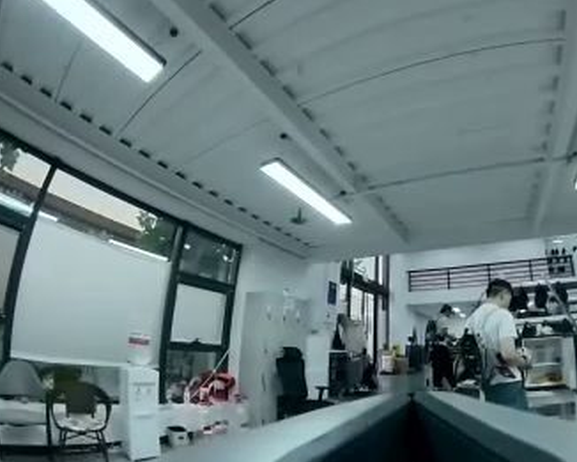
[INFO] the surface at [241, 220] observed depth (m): 3.71
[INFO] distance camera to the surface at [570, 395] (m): 0.89
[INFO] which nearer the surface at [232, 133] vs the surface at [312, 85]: surface at [312, 85]
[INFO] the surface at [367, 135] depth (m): 2.00
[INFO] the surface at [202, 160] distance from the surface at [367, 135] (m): 1.64
